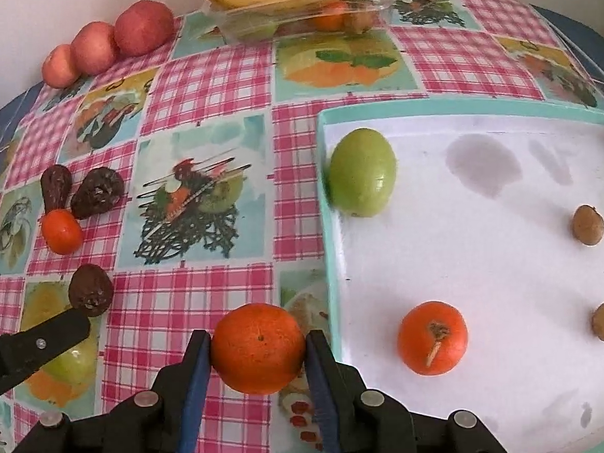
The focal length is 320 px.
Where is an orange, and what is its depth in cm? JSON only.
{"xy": [257, 346], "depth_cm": 10.5}
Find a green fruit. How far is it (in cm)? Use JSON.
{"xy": [364, 164], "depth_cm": 15.3}
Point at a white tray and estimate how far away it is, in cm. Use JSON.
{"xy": [493, 178], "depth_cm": 16.0}
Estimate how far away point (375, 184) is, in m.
0.153
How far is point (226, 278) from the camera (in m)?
0.195
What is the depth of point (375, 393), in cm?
7.6
